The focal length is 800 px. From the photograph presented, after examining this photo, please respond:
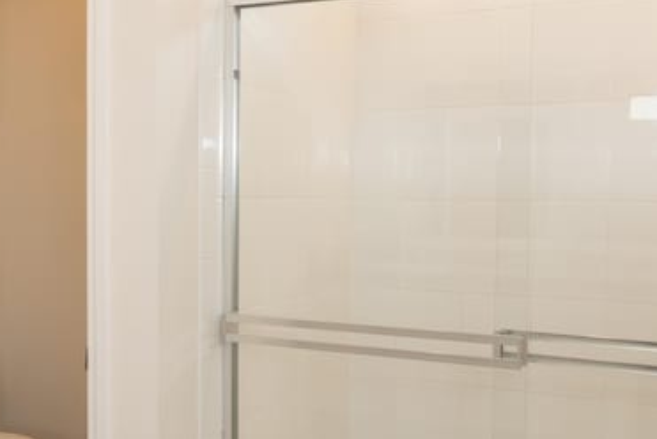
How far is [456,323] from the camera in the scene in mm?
2000

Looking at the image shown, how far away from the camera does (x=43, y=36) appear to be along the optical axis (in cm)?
331

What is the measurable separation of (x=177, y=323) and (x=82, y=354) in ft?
5.38

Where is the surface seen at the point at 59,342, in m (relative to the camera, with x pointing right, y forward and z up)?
(-1.12, 3.31, -0.51)

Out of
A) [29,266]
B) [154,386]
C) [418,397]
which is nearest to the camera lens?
[154,386]

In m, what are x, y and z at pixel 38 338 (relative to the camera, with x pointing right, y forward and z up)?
(-1.22, 3.36, -0.50)

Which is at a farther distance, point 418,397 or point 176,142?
point 418,397

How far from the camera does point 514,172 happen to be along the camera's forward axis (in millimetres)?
1953

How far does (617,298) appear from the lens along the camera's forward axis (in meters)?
2.00

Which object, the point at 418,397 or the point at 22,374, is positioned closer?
the point at 418,397

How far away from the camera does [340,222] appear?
2.15 metres

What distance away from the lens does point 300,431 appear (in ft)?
7.34

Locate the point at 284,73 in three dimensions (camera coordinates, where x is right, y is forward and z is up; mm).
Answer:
(-117, 2111, 386)

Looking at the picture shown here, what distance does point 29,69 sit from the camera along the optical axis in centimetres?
335

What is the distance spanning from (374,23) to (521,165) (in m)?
0.53

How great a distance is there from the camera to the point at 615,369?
5.85 ft

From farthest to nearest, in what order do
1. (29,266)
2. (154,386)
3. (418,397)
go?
(29,266), (418,397), (154,386)

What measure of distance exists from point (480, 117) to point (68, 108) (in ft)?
6.31

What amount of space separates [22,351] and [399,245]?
79.7 inches

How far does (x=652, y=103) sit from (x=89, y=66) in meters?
1.31

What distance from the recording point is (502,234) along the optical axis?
1.99 metres

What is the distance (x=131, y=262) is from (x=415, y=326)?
0.74 m
